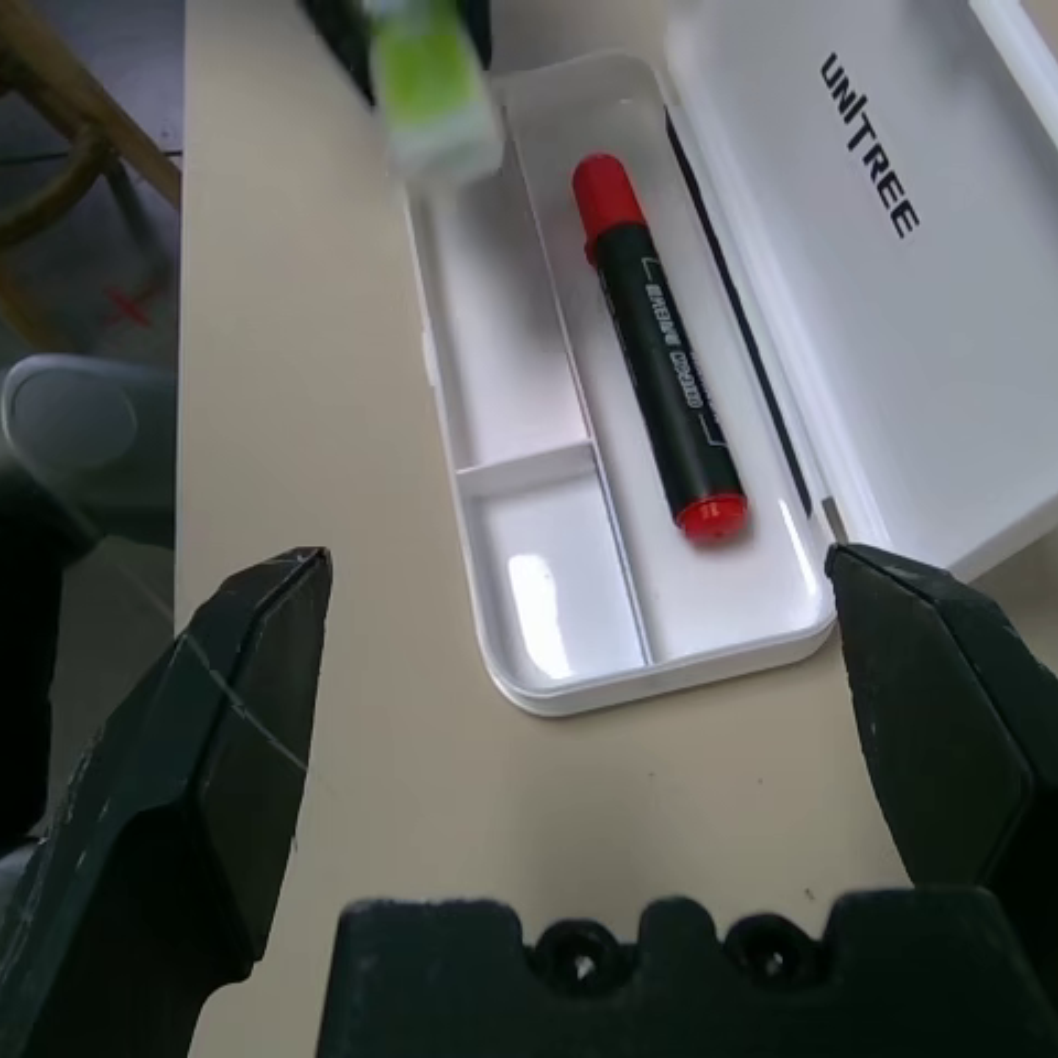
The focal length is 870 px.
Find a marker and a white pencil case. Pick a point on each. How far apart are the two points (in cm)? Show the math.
Marker: at (664, 364), depth ~ 22.4 cm
White pencil case: at (560, 591), depth ~ 21.6 cm
Difference across the image ~ 6.4 cm
Depth difference = 22.4 - 21.6 = 0.8 cm
Total distance = sqrt(difference across the image**2 + depth difference**2) = sqrt(6.4**2 + 0.8**2) = 6.4 cm
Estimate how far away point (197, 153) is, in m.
0.306
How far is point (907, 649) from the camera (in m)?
0.098
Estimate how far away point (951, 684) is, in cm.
8.9
